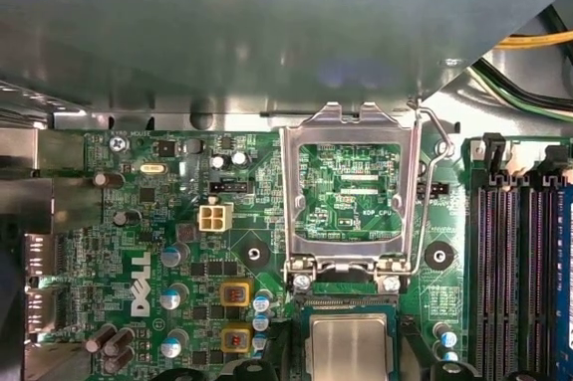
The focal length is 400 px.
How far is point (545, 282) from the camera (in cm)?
15.4
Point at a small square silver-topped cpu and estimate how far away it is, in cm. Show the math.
Location: (349, 364)
Edge pixels: (306, 355), (391, 355)
Size in pixels = 391 - 306 = 85 px
Real size ≈ 3.3 cm
Distance from the camera = focal length * real size / size in pixels = 400 * 3.3 / 85 = 15.5 cm
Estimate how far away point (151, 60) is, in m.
0.10
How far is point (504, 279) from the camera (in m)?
0.16
